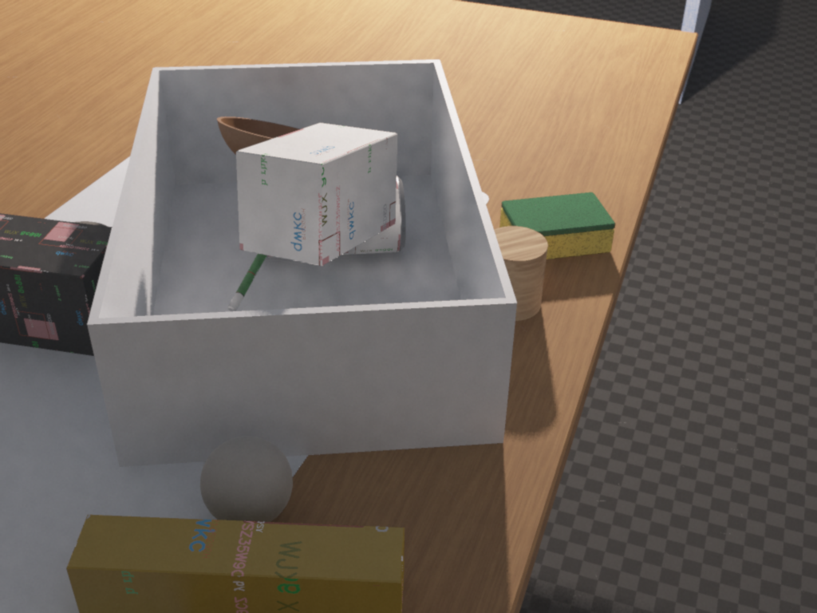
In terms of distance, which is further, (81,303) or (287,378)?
(81,303)

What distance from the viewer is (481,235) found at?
701 millimetres

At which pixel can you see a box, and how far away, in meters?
(316, 191), 0.681 meters

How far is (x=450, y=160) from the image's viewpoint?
0.84m

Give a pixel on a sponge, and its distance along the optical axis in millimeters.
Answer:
[563,223], 863 millimeters

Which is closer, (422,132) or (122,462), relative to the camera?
(122,462)

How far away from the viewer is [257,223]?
71.2 cm

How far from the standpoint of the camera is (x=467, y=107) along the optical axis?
1.12 metres

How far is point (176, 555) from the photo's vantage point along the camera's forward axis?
549 millimetres

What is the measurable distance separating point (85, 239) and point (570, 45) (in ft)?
2.43

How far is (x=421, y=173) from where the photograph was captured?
3.225ft

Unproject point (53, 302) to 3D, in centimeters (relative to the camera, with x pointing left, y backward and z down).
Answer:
(26.1, -73.2, -0.3)

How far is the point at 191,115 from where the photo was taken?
3.025 ft

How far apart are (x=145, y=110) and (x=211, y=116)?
10.5 cm

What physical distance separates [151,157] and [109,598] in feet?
1.30

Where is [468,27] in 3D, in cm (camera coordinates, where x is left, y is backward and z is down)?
(-7.9, -131.1, -36.7)

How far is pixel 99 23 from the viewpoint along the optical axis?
1.30 meters

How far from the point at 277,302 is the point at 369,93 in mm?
238
